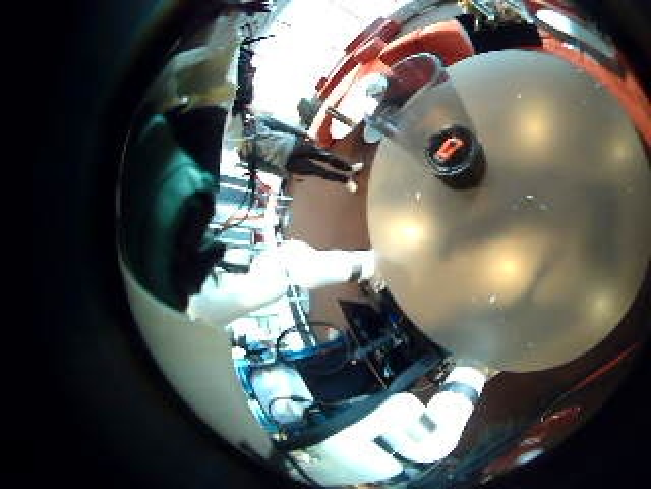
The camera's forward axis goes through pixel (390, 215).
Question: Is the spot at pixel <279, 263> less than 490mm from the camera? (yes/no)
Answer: Yes.

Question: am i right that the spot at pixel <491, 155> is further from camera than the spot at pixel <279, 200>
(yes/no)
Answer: No.

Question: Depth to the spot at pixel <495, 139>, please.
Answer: About 287mm.

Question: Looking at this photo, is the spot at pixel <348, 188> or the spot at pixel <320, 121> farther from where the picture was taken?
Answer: The spot at pixel <320, 121>.

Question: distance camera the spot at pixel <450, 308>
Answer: About 299mm.

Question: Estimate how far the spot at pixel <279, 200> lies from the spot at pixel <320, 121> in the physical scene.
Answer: About 3485mm.

